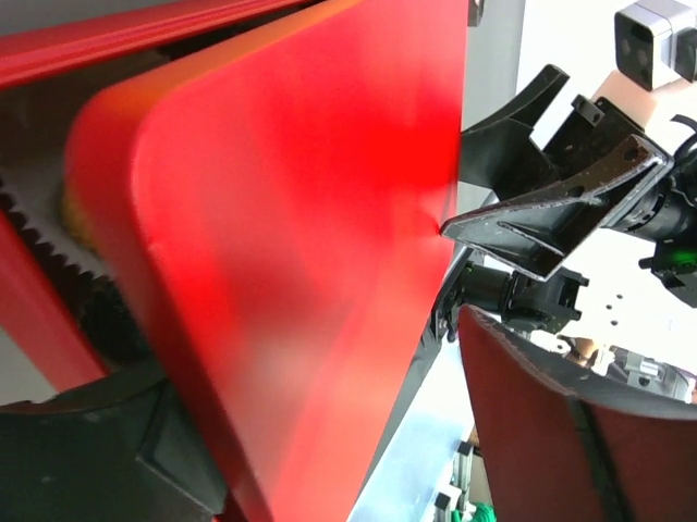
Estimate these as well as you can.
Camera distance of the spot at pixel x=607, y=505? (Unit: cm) Seen from the camera, the spot at pixel x=607, y=505 lies at a depth of 6.4 cm.
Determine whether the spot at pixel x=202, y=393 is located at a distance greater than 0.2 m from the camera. No.
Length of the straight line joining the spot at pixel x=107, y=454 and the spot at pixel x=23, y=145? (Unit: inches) Straight-line distance, the spot at pixel x=107, y=454 to the spot at pixel x=23, y=145: 4.6 in.
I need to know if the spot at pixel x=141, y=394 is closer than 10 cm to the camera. Yes.
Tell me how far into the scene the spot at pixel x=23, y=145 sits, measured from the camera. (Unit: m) Seen from the camera, the spot at pixel x=23, y=145 lies at a depth of 0.132 m.
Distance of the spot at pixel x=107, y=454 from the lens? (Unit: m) The spot at pixel x=107, y=454 sits 0.061 m from the camera.
